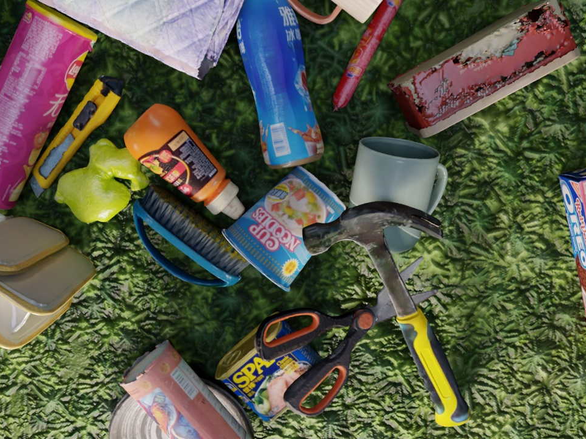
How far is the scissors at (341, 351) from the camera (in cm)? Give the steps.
Opposite edges: (254, 346), (395, 313)
Real size across the view ≈ 16.2 cm
Apparent size = sqrt((395 - 254)^2 + (346 - 313)^2) = 145 px
Focal length ≈ 560 px
Distance = focal length * real size / apparent size = 560 * 16.2 / 145 = 62.6 cm
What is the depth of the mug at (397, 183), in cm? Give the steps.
Opposite edges: (398, 138), (398, 253)
Real size across the view ≈ 12.2 cm
Apparent size = 253 - 138 = 115 px
Distance = focal length * real size / apparent size = 560 * 12.2 / 115 = 59.4 cm
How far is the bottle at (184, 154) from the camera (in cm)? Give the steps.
Opposite edges: (139, 117), (239, 217)
Real size across the view ≈ 15.3 cm
Apparent size = sqrt((239 - 139)^2 + (217 - 117)^2) = 141 px
Distance = focal length * real size / apparent size = 560 * 15.3 / 141 = 60.8 cm
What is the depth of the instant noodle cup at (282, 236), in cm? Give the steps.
Opposite edges: (321, 182), (251, 265)
Real size across the view ≈ 11.7 cm
Apparent size = sqrt((321 - 251)^2 + (265 - 182)^2) = 109 px
Distance = focal length * real size / apparent size = 560 * 11.7 / 109 = 60.1 cm
